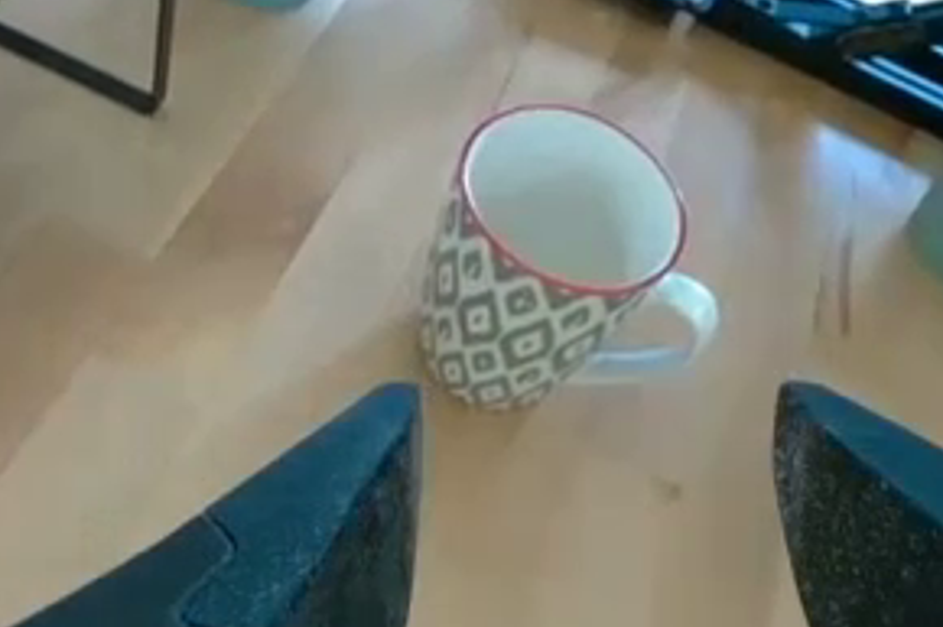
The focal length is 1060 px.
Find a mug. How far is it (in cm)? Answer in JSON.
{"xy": [564, 225], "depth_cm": 41.0}
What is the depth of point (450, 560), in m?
0.39
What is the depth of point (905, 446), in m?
0.09
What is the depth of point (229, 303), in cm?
42.8
